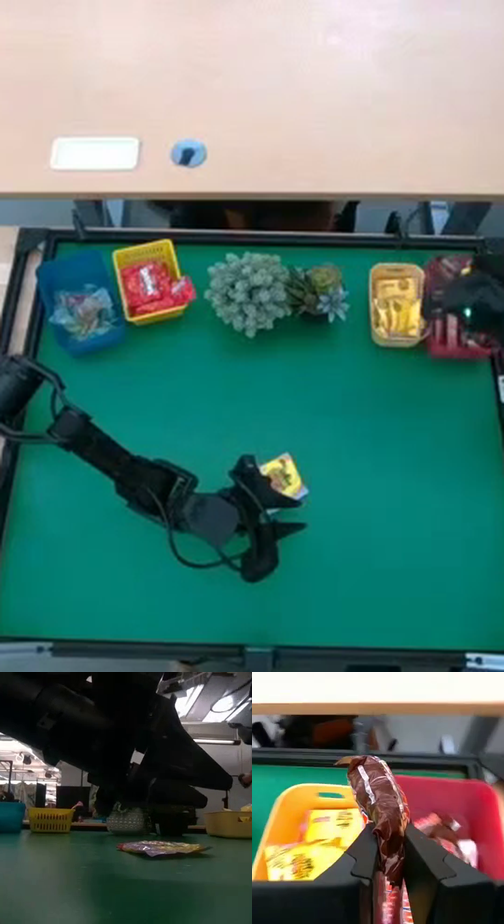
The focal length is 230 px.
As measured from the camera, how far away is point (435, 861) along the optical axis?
0.07 metres

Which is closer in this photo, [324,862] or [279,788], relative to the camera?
[324,862]

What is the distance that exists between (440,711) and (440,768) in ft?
0.43

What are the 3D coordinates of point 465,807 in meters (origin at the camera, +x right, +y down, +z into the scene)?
(0.106, 0.012, 0.282)

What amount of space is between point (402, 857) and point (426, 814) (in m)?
0.21

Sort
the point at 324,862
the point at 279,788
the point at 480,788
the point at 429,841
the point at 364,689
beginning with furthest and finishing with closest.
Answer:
the point at 364,689 → the point at 279,788 → the point at 480,788 → the point at 324,862 → the point at 429,841

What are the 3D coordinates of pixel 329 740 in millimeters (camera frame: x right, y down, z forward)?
(-197, -231, 913)

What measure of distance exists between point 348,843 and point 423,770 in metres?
0.16

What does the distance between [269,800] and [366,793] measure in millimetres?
251

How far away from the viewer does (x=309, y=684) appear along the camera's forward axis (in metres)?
0.43

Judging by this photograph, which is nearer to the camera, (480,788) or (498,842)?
(498,842)

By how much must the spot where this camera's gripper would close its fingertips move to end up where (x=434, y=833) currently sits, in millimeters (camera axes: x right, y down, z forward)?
(57, 21, 148)

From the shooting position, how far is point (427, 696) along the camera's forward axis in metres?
0.40

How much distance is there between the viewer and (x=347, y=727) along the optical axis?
928 millimetres

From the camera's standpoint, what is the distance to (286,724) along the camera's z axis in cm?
93.2

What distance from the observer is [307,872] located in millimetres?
208

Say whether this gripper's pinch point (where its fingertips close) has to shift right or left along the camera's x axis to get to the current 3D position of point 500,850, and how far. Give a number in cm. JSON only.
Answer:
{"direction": "right", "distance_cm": 10.9}

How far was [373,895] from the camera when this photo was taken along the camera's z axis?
6.6 cm

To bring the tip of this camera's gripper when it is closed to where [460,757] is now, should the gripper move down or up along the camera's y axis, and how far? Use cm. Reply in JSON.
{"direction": "up", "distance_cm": 7.8}

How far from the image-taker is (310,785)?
0.850 feet

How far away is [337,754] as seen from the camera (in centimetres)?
34.3

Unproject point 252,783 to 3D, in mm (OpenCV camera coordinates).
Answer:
(-189, -22, 335)

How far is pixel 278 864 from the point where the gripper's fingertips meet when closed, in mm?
150

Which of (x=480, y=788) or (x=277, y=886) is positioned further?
(x=480, y=788)

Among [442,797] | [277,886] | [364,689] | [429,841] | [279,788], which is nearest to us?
[277,886]

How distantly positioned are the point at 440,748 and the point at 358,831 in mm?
1227

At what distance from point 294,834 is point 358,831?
82mm
